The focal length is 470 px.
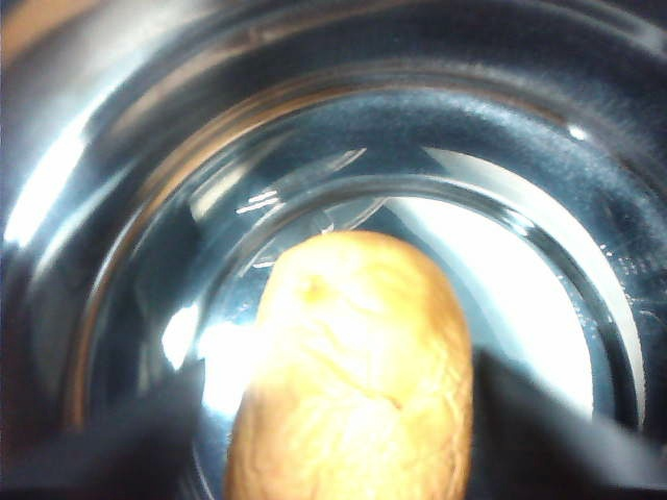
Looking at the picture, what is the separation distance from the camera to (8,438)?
11.4cm

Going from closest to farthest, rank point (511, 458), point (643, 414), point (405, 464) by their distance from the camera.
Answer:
point (405, 464) → point (511, 458) → point (643, 414)

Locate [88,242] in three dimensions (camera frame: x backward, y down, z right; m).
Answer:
(-0.127, -0.002, -0.068)

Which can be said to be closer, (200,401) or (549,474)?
(549,474)

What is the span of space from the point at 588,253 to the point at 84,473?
139 mm

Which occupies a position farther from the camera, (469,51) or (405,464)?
(469,51)

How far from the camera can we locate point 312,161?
0.506 ft

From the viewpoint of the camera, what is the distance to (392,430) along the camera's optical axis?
8.5cm

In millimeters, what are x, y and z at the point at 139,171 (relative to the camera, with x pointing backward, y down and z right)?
(-127, -21, -55)

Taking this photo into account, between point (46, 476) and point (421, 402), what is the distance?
0.205 feet

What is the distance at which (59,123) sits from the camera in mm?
106

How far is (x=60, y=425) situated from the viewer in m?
0.084

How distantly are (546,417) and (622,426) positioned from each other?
0.019m

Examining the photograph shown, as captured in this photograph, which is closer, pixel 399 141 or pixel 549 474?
pixel 549 474

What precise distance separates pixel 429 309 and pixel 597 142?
71 millimetres

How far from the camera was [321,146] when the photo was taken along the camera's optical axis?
15.0 cm

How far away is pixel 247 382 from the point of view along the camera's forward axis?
98 mm

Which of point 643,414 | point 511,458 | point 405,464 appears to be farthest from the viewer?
point 643,414

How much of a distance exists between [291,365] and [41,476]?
43 mm

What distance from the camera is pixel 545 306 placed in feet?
0.522

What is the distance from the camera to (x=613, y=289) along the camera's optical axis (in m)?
0.142

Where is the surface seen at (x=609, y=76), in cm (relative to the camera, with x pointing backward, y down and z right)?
(-11.1, -4.0, 6.3)

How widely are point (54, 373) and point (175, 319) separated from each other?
0.038 meters
